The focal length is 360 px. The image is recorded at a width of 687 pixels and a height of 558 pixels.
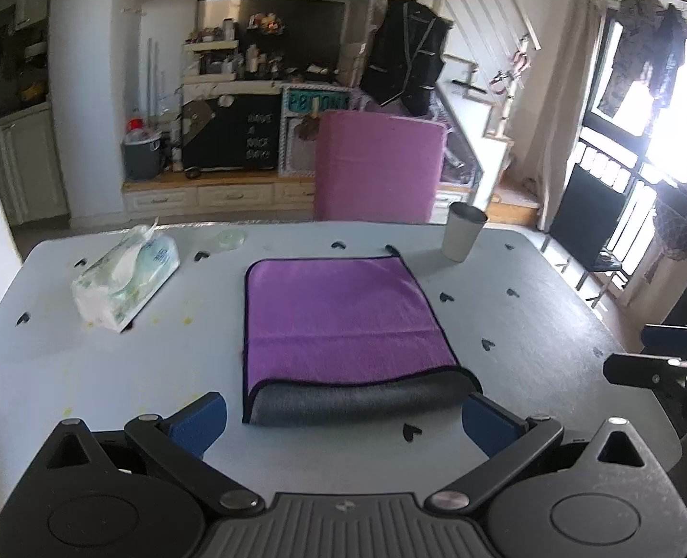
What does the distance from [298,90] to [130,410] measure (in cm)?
193.3

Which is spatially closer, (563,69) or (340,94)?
(340,94)

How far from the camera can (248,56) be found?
1736 millimetres

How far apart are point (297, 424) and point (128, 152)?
2.17 metres

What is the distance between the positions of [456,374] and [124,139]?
227.7 cm

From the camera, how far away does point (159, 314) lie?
0.48m

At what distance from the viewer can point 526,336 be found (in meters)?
0.55

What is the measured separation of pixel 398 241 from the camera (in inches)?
28.76

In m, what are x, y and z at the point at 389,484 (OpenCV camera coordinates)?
(0.050, 0.218, 0.335)

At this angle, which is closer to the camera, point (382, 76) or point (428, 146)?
point (382, 76)

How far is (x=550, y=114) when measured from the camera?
248.2 cm

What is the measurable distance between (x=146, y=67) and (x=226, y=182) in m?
1.06

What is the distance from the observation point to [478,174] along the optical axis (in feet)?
7.91

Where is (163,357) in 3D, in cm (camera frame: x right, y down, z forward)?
(-23.9, 10.0, 42.4)

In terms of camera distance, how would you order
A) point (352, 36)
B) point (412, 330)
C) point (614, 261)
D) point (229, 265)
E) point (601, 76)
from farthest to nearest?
point (601, 76) → point (352, 36) → point (614, 261) → point (229, 265) → point (412, 330)

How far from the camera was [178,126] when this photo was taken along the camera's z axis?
1927 millimetres

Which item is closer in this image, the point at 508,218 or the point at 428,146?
the point at 428,146

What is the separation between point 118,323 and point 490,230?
2.725ft

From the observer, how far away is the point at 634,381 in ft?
0.49

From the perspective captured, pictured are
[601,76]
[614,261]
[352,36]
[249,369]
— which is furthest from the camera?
[601,76]

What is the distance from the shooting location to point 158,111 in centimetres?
206.3

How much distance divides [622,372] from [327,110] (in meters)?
1.95

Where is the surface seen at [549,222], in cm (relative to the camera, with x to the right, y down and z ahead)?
(176.4, -52.4, 269.0)
